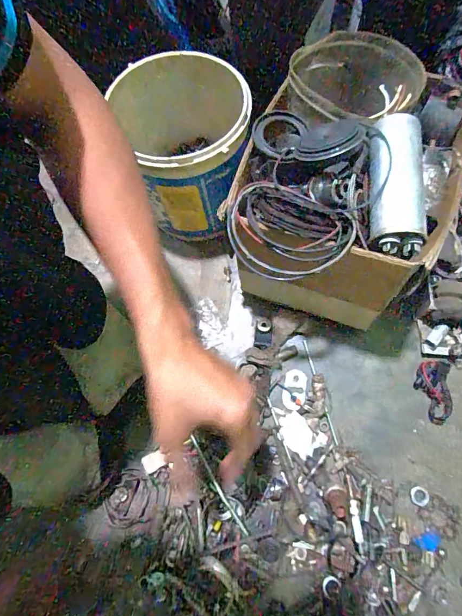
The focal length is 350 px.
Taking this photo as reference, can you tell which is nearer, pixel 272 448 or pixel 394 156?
pixel 394 156

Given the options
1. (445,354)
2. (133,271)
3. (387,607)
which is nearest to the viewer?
(133,271)

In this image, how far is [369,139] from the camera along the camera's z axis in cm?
33.4

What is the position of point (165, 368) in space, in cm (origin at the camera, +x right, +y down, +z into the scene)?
(-5.3, 4.8, 30.0)

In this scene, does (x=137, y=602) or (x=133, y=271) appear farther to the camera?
(x=137, y=602)

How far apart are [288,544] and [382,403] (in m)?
0.208

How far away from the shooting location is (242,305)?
1.784 ft

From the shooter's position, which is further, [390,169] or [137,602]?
[137,602]

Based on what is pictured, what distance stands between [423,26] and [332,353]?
473 millimetres

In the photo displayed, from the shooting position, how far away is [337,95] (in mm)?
432

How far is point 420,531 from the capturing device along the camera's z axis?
1.433ft

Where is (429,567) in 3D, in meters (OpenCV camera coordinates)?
(0.234, 0.301, 0.426)

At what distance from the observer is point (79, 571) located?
43.5cm

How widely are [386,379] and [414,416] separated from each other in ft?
0.190

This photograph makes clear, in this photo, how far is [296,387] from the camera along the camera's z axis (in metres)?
0.497

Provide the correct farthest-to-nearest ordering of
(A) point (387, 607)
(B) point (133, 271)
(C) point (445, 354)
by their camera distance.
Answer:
1. (C) point (445, 354)
2. (A) point (387, 607)
3. (B) point (133, 271)

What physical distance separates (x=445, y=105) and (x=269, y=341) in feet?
1.140

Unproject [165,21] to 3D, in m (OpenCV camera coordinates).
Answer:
(-0.083, -0.366, 0.430)

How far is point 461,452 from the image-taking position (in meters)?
0.457

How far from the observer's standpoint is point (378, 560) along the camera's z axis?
426 mm

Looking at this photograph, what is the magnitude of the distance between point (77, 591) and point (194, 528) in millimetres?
140

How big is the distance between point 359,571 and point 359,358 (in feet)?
0.806

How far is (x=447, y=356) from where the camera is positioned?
478 millimetres
